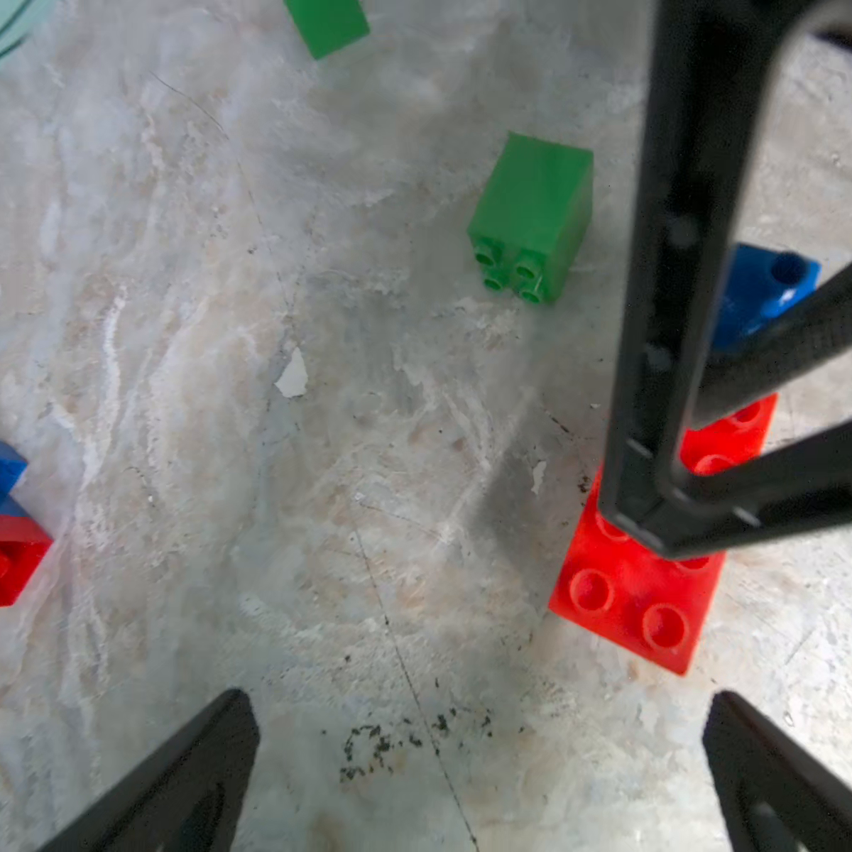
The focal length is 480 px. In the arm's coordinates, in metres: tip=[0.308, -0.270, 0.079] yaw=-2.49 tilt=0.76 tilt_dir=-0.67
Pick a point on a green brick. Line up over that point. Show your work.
Green brick: at (532, 217)
Spot straight below the gripper: (528, 648)
Gap right in the image ≈ 0.009 m
Gap up in the image ≈ 0.134 m
Image right, in the arm's axes = (cos(yaw), sin(yaw)) = (cos(-2.49), sin(-2.49)) = (-0.795, -0.606)
Image up, in the arm's axes = (-sin(yaw), cos(yaw)) = (0.606, -0.795)
Move = gap right * image right + gap up * image up = 0.009 * (-0.795, -0.606) + 0.134 * (0.606, -0.795) = (0.074, -0.112) m
Goal = tip + move = (0.308, -0.270) + (0.074, -0.112) = (0.382, -0.382) m
Length of the move = sqrt(0.074^2 + (-0.112)^2) = 0.134 m
Lined up already (within 0.02 m)? 0.134 >= 0.02, so no
